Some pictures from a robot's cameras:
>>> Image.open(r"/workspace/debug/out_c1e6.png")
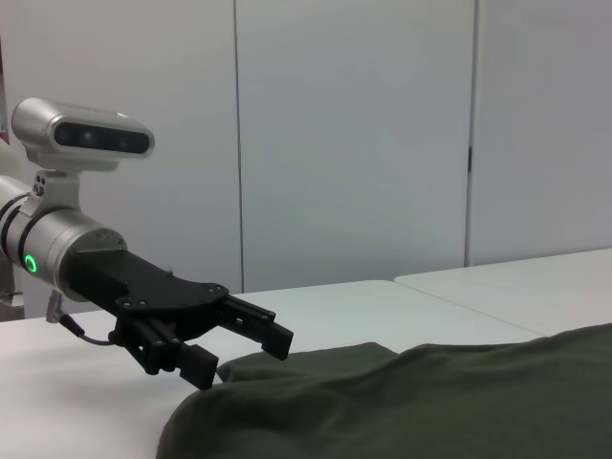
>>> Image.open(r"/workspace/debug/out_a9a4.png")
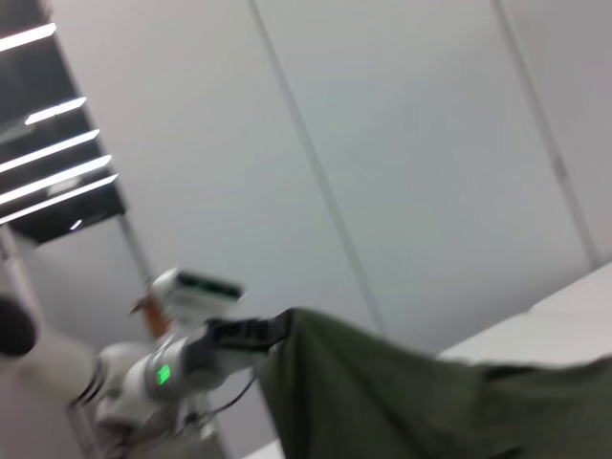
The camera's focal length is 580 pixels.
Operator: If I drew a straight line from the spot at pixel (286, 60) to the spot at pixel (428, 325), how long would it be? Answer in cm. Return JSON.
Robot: {"estimate_cm": 58.1}
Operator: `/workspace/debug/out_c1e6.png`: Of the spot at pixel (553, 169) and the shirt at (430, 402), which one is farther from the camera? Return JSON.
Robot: {"estimate": "spot at pixel (553, 169)"}
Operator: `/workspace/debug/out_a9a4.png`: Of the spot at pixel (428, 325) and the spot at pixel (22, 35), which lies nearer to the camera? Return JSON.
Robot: {"estimate": "spot at pixel (428, 325)"}
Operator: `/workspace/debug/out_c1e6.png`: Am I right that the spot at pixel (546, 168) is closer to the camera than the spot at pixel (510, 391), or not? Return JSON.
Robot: {"estimate": false}
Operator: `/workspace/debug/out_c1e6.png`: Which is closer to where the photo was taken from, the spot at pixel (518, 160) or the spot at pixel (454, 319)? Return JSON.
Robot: {"estimate": "spot at pixel (454, 319)"}
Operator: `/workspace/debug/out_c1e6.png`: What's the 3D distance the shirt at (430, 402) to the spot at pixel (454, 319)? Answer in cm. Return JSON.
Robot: {"estimate_cm": 28.5}
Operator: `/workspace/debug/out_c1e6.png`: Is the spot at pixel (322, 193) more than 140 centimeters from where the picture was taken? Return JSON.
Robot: {"estimate": false}
